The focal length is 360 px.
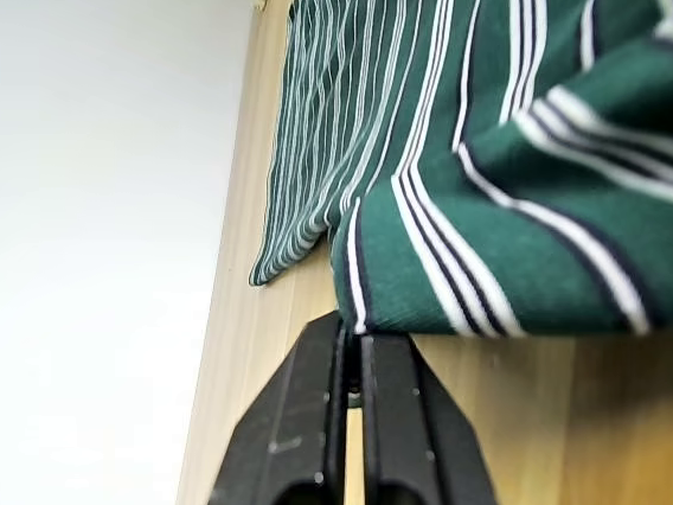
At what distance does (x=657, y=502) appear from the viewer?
72 mm

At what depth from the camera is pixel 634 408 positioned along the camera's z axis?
8.0 centimetres

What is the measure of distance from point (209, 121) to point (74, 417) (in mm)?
540

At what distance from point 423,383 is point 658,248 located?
0.05 meters

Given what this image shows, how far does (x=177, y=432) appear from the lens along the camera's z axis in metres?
0.60

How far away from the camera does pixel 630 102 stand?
0.231 ft

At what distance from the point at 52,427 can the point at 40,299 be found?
192 millimetres

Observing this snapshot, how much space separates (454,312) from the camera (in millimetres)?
76

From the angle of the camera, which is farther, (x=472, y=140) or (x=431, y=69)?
(x=431, y=69)

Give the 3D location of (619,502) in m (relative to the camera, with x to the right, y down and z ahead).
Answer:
(0.067, 0.059, 0.078)

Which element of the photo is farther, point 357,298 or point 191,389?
point 191,389

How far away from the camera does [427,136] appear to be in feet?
0.48

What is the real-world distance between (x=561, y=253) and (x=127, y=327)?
0.66 m

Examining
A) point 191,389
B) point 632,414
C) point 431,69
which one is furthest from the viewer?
point 191,389

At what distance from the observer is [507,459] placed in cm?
10.1

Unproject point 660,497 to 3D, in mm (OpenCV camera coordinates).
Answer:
(71, 54, 72)

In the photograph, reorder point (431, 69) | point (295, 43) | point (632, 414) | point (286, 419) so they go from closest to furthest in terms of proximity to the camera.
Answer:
1. point (286, 419)
2. point (632, 414)
3. point (431, 69)
4. point (295, 43)

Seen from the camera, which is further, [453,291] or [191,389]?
[191,389]

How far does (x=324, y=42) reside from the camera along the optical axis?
30.6 centimetres

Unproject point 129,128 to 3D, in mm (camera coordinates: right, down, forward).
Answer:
(-347, -207, 633)

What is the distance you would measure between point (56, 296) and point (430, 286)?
655 mm

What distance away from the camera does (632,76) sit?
0.238 feet

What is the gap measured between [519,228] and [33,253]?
68.0 cm
